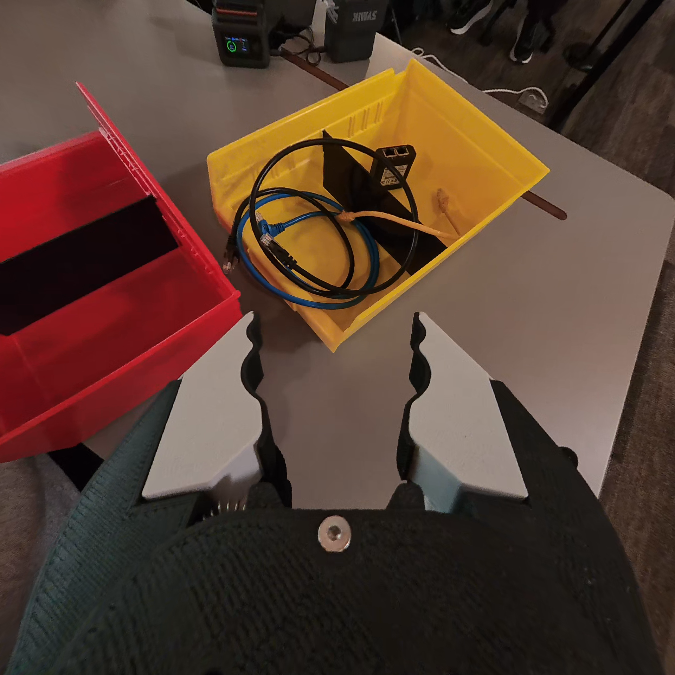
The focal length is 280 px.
Compute the depth difference, the surface at 553,63 minus the surface at 217,22. Give it in inches. A rough figure will do.
Looks like 51 inches.

Compute the depth difference, the surface at 339,359 minus the surface at 192,327. Give it in inches. A rough figure will do.
Looks like 4 inches.

Compute the depth difference, the surface at 664,480 minus the surface at 143,85. Give it in inches. A rough figure will do.
Looks like 22 inches.

